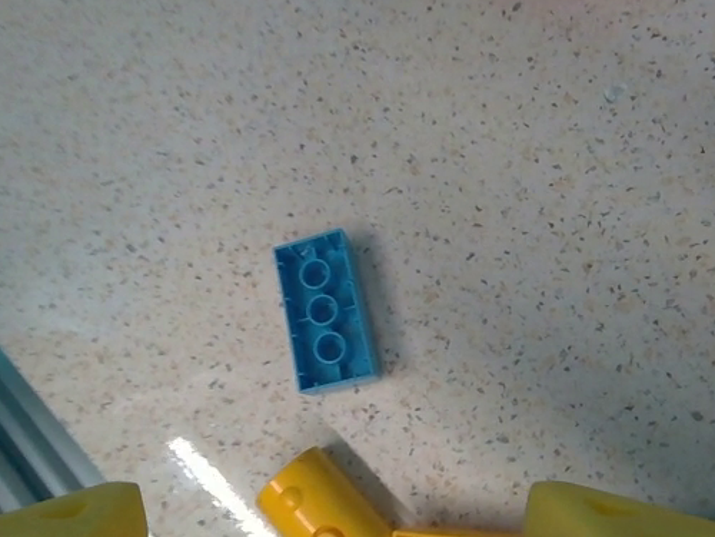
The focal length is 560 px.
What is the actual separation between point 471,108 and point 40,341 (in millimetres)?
244

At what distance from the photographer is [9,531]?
0.223 ft

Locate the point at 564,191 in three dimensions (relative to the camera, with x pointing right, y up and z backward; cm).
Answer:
(8.8, 3.3, -24.6)

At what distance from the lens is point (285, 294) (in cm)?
23.3

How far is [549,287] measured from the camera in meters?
0.235

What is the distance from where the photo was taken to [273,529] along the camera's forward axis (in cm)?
22.9

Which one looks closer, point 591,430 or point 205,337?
point 591,430

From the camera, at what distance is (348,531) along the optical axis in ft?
0.649

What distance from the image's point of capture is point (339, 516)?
0.656 ft

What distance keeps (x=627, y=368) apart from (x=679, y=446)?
0.107 feet

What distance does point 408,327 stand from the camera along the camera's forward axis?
0.242 meters

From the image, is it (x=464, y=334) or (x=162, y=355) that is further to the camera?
(x=162, y=355)

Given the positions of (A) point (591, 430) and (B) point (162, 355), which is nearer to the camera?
(A) point (591, 430)

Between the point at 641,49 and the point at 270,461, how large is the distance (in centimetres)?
24.2

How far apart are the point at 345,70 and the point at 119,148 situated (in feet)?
0.424

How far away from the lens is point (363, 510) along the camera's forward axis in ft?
0.682

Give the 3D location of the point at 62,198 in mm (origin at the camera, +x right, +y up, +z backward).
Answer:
(-163, 39, -301)

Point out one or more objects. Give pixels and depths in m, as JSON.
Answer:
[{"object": "blue brick", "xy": [328, 311], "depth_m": 0.236}, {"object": "table", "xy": [581, 168], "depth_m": 0.247}]
